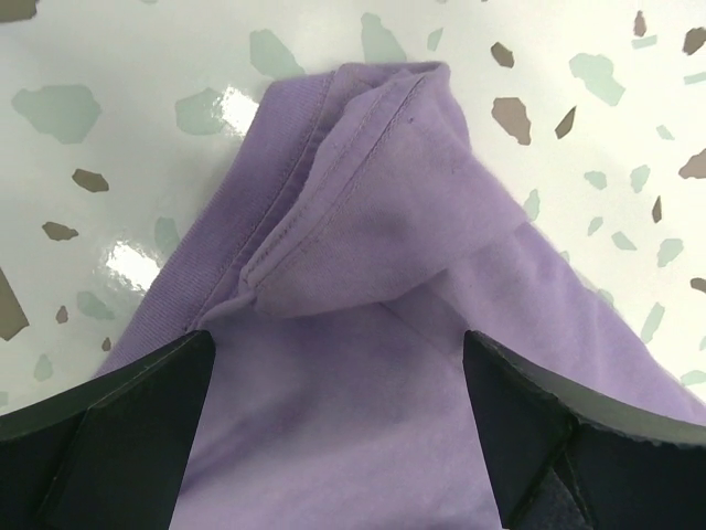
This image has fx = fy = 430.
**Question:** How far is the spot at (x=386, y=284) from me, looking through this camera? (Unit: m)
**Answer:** Looks like 0.155 m.

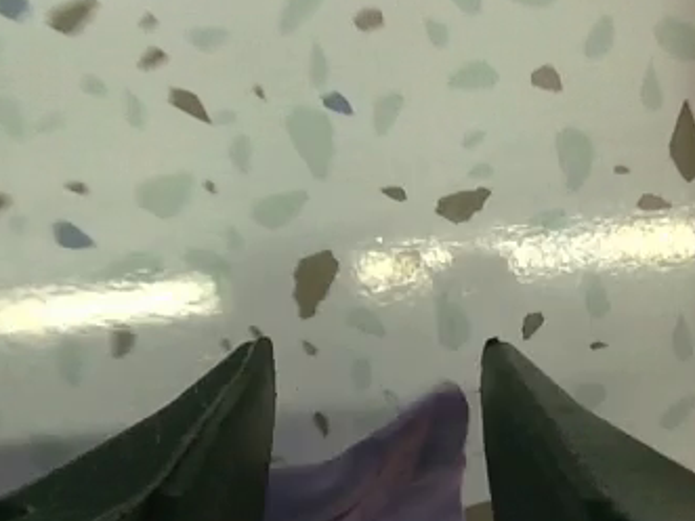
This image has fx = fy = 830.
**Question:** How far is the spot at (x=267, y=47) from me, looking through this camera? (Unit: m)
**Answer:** Looks like 0.299 m.

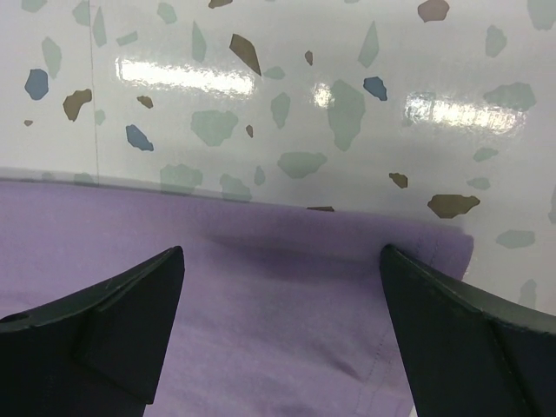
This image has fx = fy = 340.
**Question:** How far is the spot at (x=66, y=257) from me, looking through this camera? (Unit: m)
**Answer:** Looks like 0.191 m.

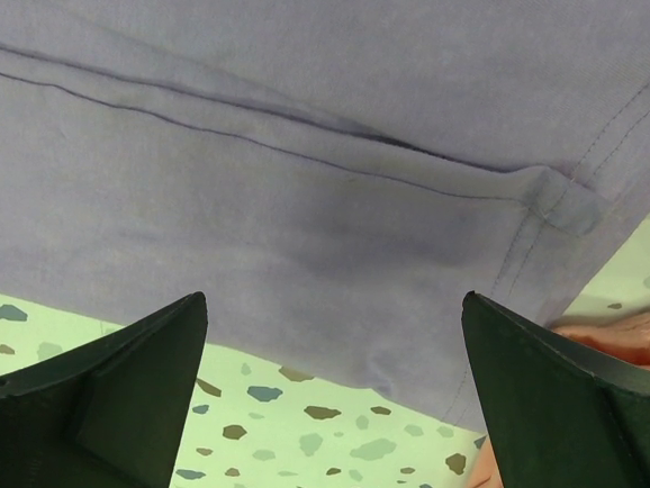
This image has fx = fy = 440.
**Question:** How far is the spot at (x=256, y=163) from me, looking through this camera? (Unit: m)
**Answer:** Looks like 0.164 m.

